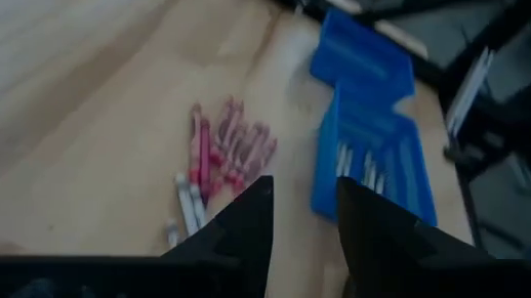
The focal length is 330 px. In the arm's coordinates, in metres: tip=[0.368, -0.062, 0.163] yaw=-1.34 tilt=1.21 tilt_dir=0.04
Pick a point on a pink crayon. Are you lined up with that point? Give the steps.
Pink crayon: at (196, 113)
Where the gripper would land, going straight down: below the picture
Error right in the picture ≈ -0.026 m
Error up in the picture ≈ 0.190 m
Picture right, in the arm's axes = (cos(yaw), sin(yaw)) = (cos(-1.34), sin(-1.34)) = (0.229, -0.973)
Picture up, in the arm's axes = (-sin(yaw), cos(yaw)) = (0.973, 0.229)
Move = error right · picture right + error up · picture up = -0.026 · (0.229, -0.973) + 0.190 · (0.973, 0.229) = (0.179, 0.069) m
New position = tip + move = (0.368, -0.062) + (0.179, 0.069) = (0.547, 0.007) m
Distance to move = √(0.179² + 0.069²) = 0.192 m
Lined up (within 0.02 m)? 0.192 ≥ 0.02, so no
